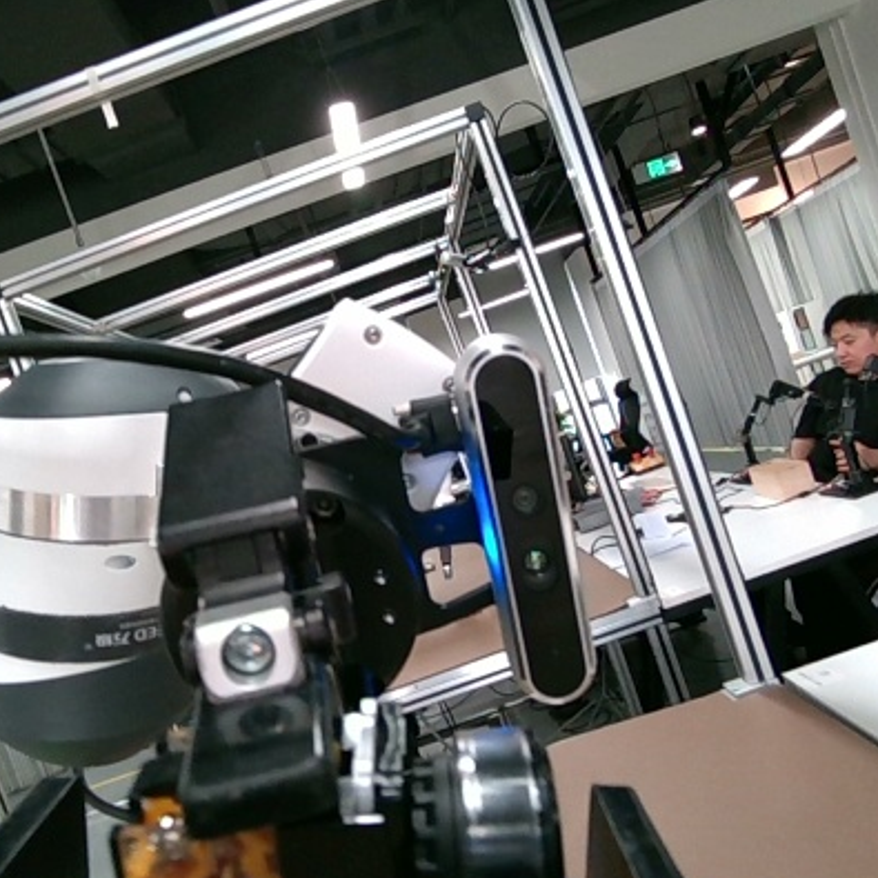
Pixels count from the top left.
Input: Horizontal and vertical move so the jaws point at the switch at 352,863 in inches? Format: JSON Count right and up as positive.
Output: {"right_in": 0.1, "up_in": -0.1}
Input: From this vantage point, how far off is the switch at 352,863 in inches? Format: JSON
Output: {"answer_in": 5.7}
